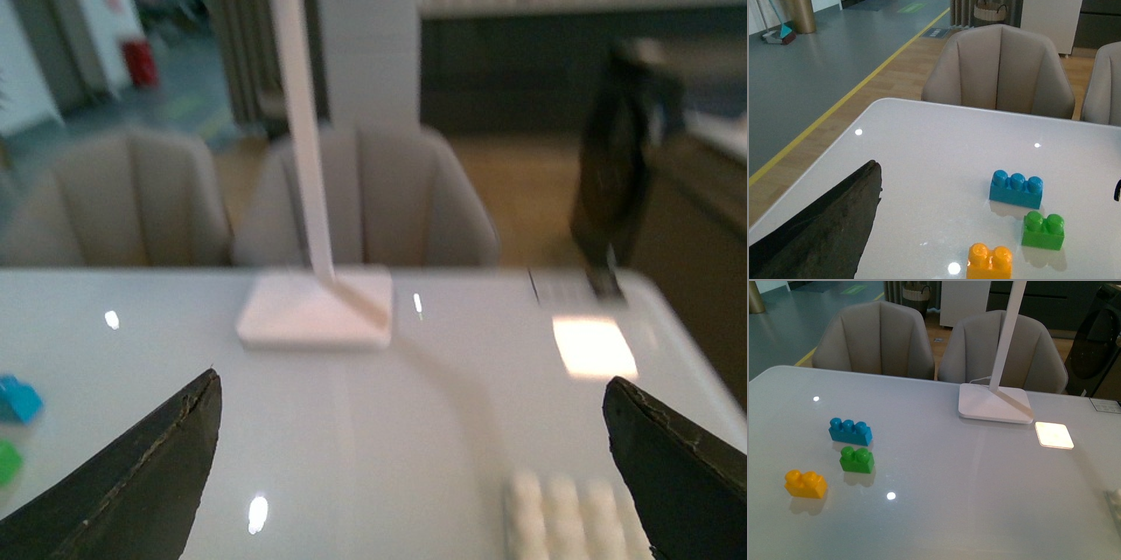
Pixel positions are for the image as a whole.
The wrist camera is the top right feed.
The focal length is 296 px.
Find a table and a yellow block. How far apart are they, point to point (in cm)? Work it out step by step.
Table: at (929, 174), depth ≈ 61.7 cm
Yellow block: at (989, 263), depth ≈ 39.9 cm
Gap across the image ≈ 13.4 cm
Depth gap = 61.7 - 39.9 = 21.8 cm
Distance = √(gap across the image² + depth gap²) = √(13.4² + 21.8²) = 25.6 cm
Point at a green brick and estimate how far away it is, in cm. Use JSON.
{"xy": [1043, 231], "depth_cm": 45.1}
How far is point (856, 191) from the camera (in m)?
0.08
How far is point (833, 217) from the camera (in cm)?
7.2
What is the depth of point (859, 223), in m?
0.08
